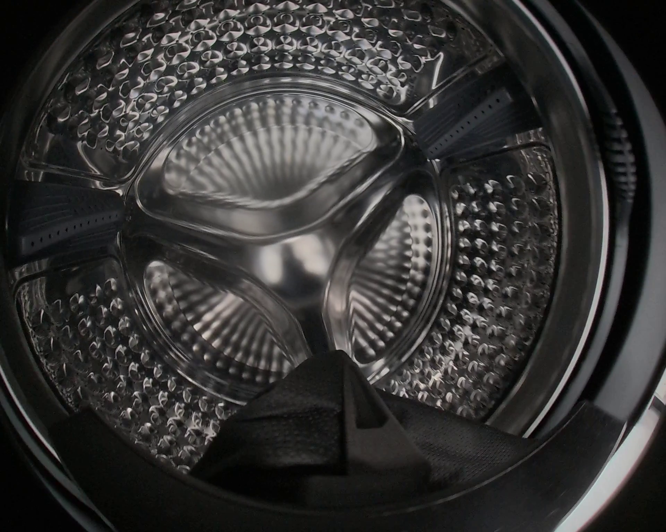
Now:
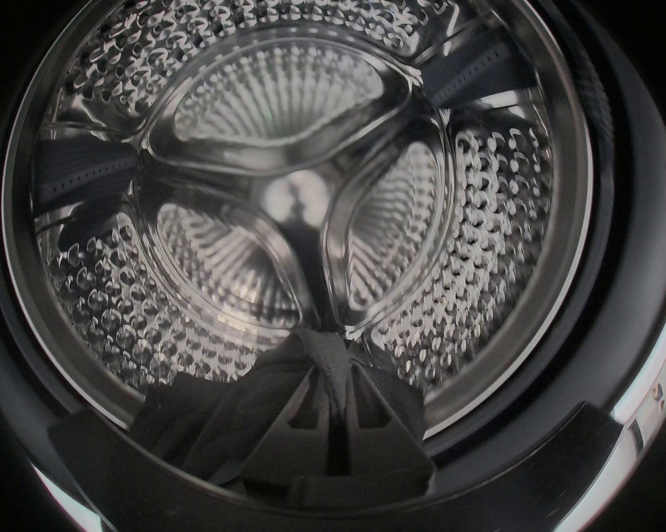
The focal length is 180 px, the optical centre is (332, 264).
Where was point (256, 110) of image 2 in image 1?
[248, 162]
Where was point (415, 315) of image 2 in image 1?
[422, 368]
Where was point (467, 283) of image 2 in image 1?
[473, 330]
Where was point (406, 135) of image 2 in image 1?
[401, 188]
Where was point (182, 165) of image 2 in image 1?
[171, 221]
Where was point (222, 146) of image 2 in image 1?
[214, 205]
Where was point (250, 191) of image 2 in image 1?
[243, 256]
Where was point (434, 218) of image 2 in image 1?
[432, 267]
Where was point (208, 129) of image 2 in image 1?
[199, 183]
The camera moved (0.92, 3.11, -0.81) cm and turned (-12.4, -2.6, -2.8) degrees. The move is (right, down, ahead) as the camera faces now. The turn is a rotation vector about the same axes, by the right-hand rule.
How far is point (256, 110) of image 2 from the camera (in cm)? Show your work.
Match in image 1: (248, 162)
Lens distortion: too large to triangulate
Depth by eye ≈ 16.6 cm
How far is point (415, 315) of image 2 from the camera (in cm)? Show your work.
Match in image 1: (422, 368)
Lens distortion: too large to triangulate
Depth by eye ≈ 26.7 cm
